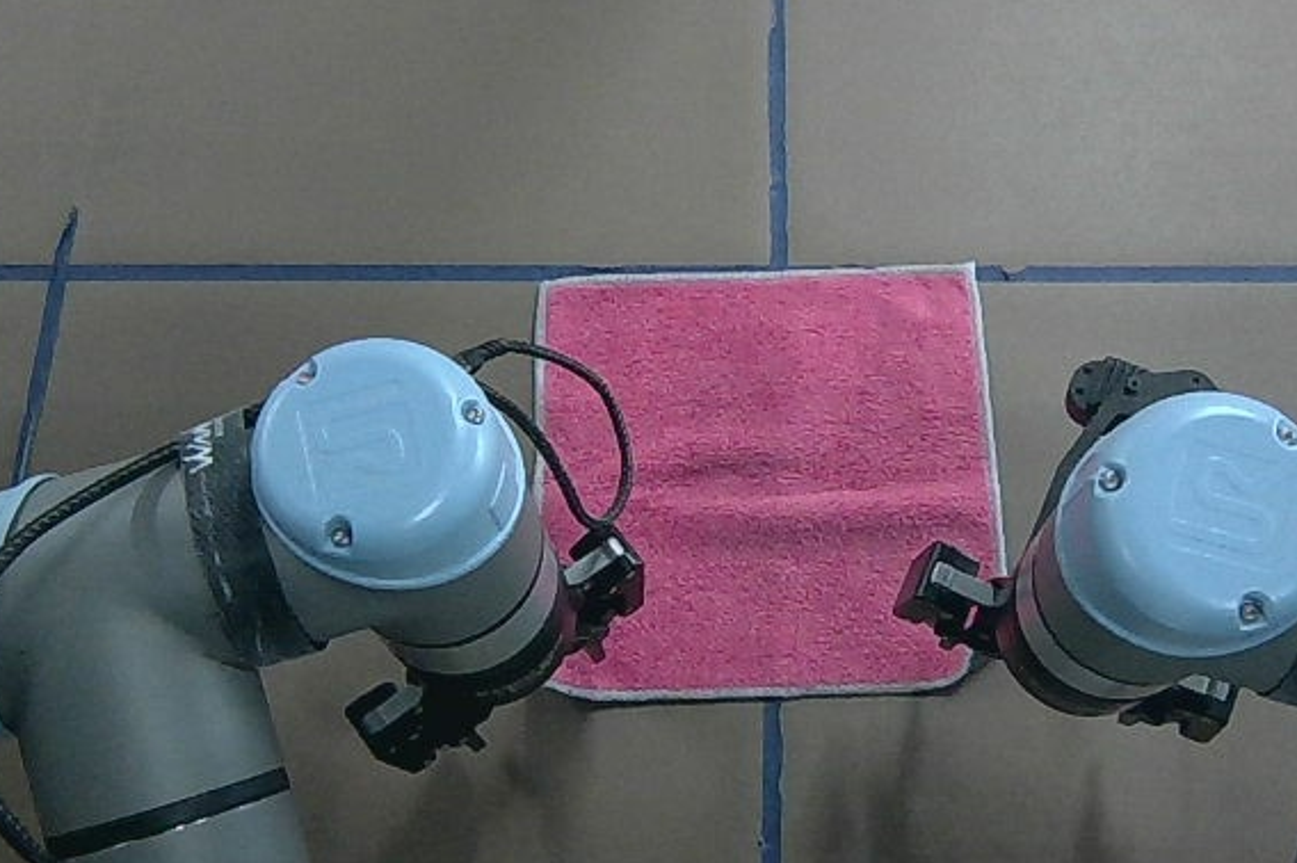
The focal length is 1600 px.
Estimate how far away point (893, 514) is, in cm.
84.1
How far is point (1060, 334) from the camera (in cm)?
88.9
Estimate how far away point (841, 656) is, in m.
0.818
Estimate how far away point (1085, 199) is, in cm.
91.8
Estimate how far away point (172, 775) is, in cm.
48.8
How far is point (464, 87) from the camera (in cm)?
94.0
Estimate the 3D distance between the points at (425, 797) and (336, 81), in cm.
42.7
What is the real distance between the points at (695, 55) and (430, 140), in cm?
16.3
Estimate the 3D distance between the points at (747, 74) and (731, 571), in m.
0.307
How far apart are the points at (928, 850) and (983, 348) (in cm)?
27.4
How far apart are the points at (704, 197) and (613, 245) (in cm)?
6.0
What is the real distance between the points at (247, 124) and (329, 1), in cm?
9.5
